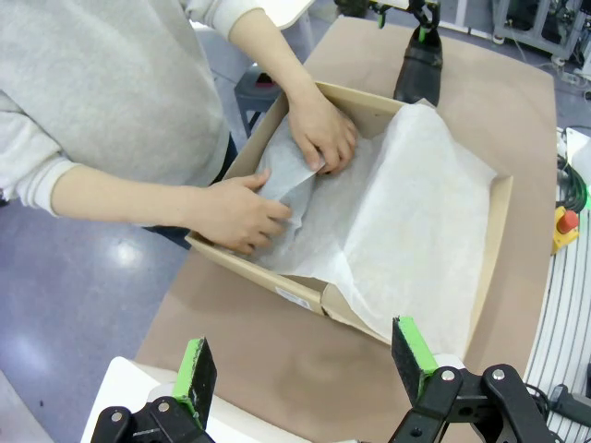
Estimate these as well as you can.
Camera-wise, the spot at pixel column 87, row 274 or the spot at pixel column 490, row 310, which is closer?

The spot at pixel column 490, row 310

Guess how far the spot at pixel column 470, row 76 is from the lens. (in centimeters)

About 63.8 cm

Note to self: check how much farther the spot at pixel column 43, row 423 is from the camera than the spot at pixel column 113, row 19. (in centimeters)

About 105.1 cm

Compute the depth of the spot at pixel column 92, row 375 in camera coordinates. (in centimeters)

About 149.9 cm

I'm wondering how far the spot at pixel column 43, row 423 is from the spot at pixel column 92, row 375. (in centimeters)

About 62.1 cm

